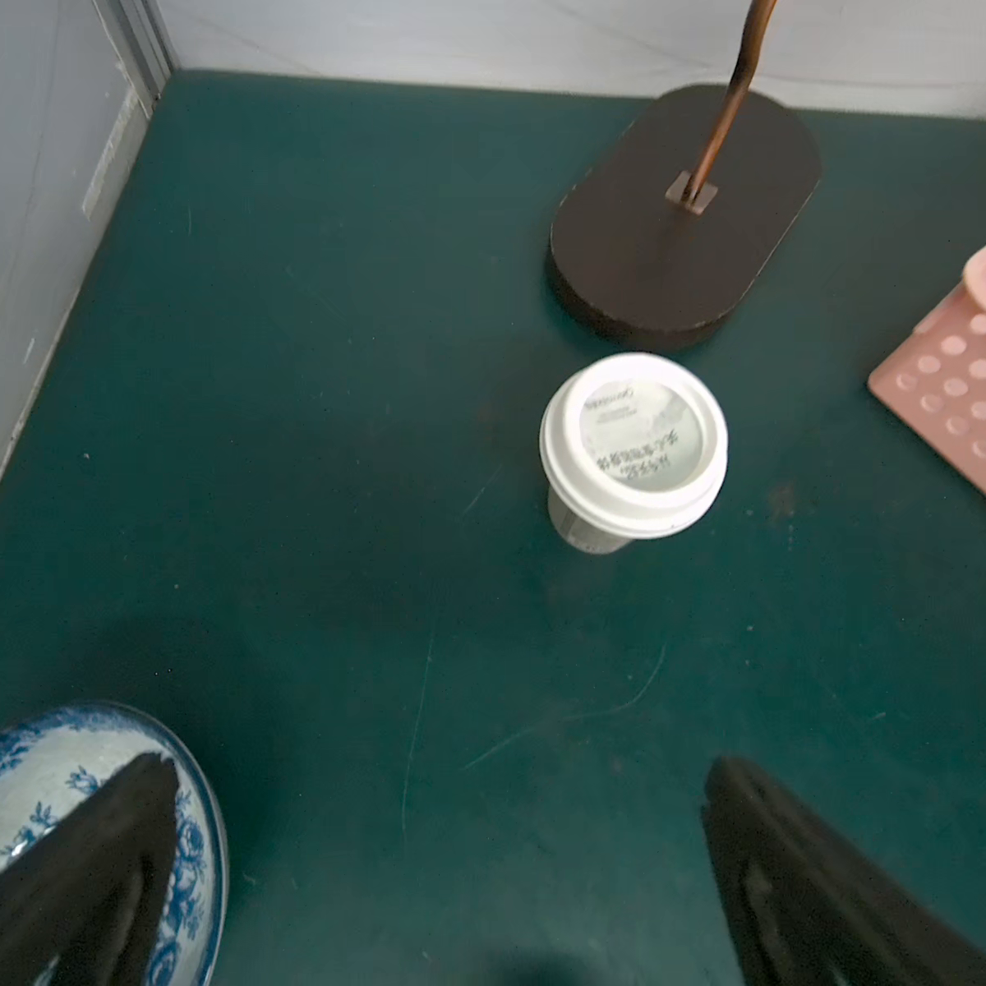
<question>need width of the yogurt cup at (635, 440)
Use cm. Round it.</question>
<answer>Around 7 centimetres, I'd say.</answer>
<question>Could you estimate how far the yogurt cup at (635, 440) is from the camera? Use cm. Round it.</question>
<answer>I'd say 22 centimetres.</answer>
